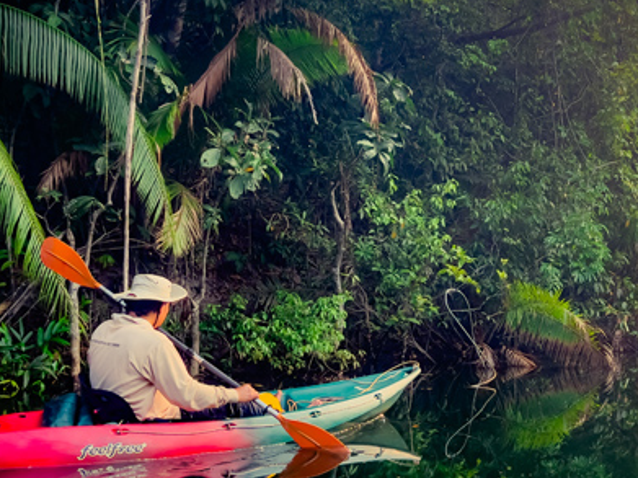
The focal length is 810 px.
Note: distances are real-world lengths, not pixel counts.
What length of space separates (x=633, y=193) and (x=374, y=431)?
8.07m

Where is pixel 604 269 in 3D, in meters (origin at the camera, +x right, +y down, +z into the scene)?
(4.64, 0.49, 12.77)

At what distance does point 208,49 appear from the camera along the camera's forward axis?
32.8 feet

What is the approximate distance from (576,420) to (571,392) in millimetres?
1997

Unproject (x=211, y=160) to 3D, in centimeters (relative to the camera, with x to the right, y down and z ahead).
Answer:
(-111, -81, 878)

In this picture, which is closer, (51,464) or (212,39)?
(51,464)

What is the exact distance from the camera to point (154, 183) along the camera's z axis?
313 inches

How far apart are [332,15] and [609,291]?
6.36 m

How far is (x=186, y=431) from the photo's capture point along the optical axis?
5547 millimetres

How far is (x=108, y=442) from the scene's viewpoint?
525 centimetres

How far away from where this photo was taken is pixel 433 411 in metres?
8.07

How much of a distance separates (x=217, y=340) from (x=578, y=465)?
4.91 meters

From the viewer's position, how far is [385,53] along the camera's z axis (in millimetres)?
12896

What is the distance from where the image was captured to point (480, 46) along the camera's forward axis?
13355mm

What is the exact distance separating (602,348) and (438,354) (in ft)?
8.96

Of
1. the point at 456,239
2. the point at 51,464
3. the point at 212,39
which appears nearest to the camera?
the point at 51,464

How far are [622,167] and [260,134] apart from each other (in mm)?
6674

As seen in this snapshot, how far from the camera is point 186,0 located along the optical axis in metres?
9.79

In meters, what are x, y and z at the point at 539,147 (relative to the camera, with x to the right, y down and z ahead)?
(3.59, -1.49, 13.02)

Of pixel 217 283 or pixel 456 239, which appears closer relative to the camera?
pixel 217 283

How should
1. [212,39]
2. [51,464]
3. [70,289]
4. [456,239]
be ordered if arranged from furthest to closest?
[456,239] > [212,39] > [70,289] > [51,464]

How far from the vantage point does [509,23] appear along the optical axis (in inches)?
503

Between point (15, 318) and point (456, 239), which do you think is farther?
point (456, 239)
